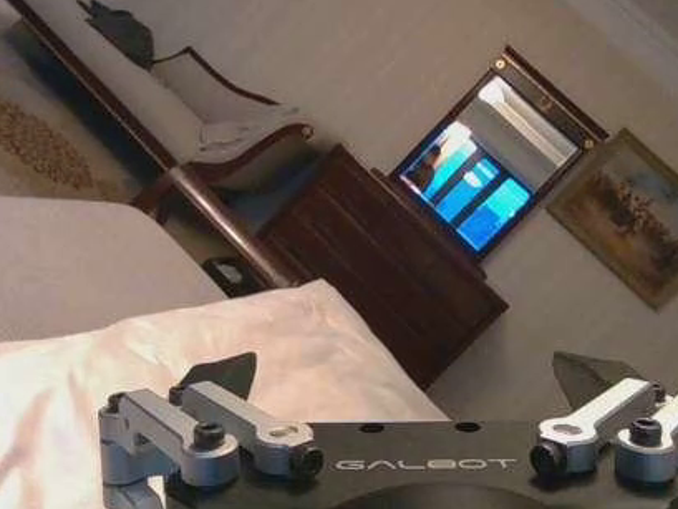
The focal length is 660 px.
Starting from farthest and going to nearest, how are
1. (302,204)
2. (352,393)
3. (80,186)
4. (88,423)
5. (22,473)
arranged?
1. (302,204)
2. (80,186)
3. (352,393)
4. (88,423)
5. (22,473)

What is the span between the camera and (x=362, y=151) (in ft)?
12.070

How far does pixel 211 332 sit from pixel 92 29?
2.777m

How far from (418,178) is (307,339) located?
237.5 centimetres

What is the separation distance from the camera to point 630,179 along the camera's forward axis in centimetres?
340.3

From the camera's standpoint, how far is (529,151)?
137.13 inches

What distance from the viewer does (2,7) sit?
3.940m

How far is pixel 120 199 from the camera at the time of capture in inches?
118.57

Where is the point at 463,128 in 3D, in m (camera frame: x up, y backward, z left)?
(0.695, -3.543, -0.687)

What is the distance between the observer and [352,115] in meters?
3.683

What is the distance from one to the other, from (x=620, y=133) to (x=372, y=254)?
151.1cm

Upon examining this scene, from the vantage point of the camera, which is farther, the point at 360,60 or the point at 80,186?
the point at 360,60

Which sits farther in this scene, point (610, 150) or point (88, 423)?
point (610, 150)

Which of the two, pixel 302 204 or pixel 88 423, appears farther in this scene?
pixel 302 204

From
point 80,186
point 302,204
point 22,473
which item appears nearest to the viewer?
point 22,473

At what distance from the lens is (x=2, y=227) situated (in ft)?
3.940

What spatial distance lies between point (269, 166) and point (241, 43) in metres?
0.995

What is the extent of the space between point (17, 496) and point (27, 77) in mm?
3276

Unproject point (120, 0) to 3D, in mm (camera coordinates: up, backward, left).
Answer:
(1537, -3923, 1323)

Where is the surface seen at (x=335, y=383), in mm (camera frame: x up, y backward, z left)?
(-245, -1262, 5)

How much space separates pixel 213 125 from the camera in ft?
11.192

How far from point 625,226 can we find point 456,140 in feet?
3.336

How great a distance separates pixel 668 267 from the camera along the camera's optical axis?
11.105 ft
